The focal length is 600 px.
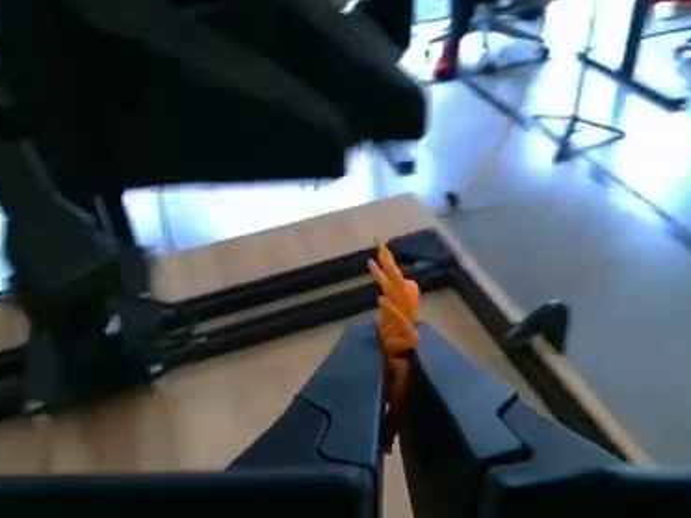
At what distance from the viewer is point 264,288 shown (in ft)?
2.107

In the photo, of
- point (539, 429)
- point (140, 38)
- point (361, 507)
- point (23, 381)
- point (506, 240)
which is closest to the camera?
point (361, 507)

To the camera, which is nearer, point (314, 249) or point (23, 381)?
point (23, 381)

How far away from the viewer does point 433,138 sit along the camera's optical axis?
2.700 meters

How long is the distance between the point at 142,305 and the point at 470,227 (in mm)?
1713

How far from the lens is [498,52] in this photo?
343.9cm

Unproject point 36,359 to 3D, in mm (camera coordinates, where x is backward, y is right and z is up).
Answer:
(-554, -285, -92)

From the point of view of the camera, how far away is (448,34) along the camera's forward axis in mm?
3250

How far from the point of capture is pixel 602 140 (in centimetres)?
260.8

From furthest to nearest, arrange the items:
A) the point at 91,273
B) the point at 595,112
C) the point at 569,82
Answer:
the point at 569,82 > the point at 595,112 > the point at 91,273

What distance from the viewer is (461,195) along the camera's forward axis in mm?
2341

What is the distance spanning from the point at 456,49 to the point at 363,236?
2.826 metres

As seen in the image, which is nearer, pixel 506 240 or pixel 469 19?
pixel 506 240

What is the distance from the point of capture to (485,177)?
2.427 m

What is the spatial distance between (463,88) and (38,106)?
317.3cm

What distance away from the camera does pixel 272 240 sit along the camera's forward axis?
0.731 m

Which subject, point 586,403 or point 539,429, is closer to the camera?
point 539,429

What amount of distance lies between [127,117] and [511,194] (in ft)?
7.596

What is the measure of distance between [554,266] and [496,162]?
67.9 centimetres

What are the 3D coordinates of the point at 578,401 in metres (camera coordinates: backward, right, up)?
(-0.511, 0.196, -0.120)

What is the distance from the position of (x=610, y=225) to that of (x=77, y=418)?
200.2 cm

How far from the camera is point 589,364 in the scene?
1.665 m

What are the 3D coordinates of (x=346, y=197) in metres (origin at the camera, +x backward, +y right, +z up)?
(-2.364, 0.004, 0.241)
